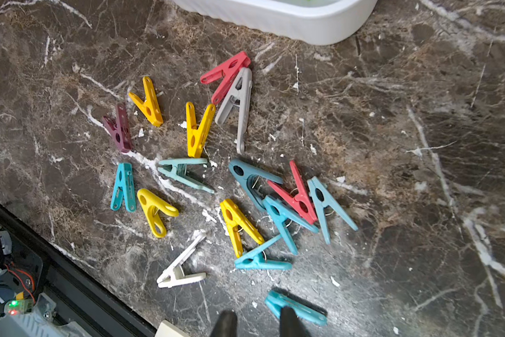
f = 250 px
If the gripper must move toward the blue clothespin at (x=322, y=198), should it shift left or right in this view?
right
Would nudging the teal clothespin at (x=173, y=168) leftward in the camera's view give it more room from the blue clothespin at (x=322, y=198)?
yes
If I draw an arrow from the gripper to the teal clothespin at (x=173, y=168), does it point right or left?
left
